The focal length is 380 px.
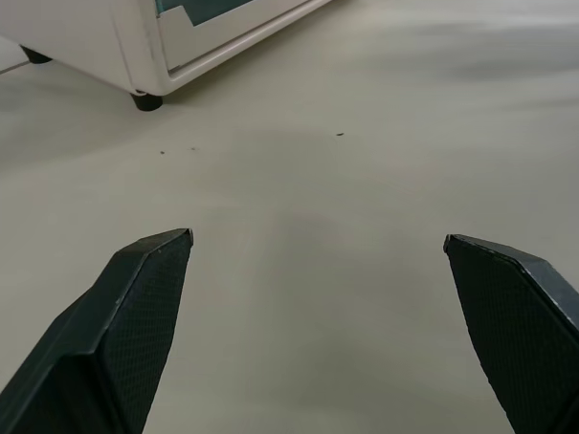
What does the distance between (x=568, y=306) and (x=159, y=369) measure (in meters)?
0.076

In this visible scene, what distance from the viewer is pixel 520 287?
0.231 ft

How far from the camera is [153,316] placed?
0.240 feet

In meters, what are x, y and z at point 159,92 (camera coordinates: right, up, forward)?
(-0.078, 0.075, 0.227)

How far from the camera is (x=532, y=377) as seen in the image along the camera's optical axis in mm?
65

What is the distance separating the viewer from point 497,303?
76mm

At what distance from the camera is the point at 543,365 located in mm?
63

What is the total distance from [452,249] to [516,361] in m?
0.034

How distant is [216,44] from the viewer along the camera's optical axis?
0.822ft

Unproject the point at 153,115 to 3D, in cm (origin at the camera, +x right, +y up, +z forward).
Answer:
(-9.2, 6.9, 25.6)

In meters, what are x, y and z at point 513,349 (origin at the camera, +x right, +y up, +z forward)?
(0.042, -0.025, 0.070)

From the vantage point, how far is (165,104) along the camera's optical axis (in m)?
0.263

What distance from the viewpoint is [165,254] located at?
0.081 m

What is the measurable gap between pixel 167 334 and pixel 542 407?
0.071 metres

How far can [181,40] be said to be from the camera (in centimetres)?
22.5

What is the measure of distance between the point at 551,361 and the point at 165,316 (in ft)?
0.235

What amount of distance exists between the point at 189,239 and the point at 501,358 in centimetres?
7.6
